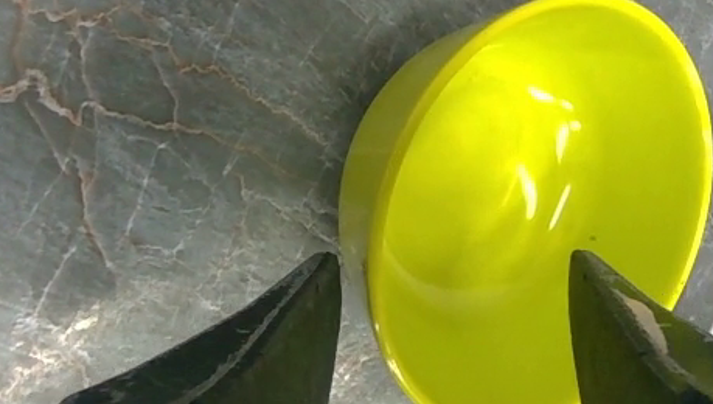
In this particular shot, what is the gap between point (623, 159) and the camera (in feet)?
0.642

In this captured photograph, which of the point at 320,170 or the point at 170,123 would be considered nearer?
the point at 170,123

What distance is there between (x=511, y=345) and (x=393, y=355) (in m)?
0.061

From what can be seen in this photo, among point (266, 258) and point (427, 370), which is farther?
point (266, 258)

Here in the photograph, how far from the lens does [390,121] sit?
144 millimetres

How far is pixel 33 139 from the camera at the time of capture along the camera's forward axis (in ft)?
0.502

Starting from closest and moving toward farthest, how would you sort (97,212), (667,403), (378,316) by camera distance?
(667,403) → (378,316) → (97,212)

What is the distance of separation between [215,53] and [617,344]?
11.4 cm

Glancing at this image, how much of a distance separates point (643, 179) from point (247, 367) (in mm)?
148

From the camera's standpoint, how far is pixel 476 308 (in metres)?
0.202

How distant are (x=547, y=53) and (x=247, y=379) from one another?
0.129 metres

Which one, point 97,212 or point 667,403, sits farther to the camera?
point 97,212

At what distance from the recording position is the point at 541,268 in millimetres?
209

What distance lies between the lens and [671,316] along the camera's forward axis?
10.0 centimetres

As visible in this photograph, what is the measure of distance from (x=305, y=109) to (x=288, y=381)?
3.51 inches

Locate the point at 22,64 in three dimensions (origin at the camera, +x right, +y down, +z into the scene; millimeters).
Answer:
(-68, -28, 149)

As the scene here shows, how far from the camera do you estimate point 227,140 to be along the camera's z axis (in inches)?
6.74

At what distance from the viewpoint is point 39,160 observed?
0.155m

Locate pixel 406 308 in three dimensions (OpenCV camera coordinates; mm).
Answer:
(14, 29, 183)

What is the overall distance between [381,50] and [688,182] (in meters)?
0.097

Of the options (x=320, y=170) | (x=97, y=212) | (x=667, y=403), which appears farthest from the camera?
(x=320, y=170)

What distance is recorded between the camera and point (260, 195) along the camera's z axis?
0.179m

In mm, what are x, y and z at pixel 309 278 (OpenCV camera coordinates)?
(-8, 14, 129)
